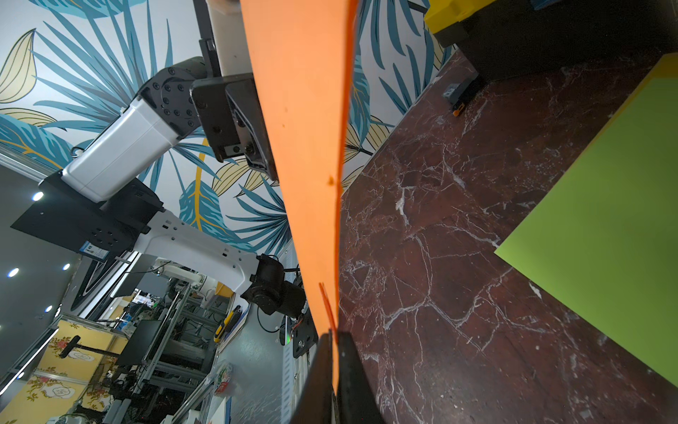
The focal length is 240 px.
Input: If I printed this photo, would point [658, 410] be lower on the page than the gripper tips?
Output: yes
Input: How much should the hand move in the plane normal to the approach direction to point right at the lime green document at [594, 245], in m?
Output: right 0.230 m, then down 0.033 m
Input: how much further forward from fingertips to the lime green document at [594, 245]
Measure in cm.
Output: 11.4 cm
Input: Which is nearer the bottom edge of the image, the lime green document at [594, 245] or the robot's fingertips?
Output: the robot's fingertips
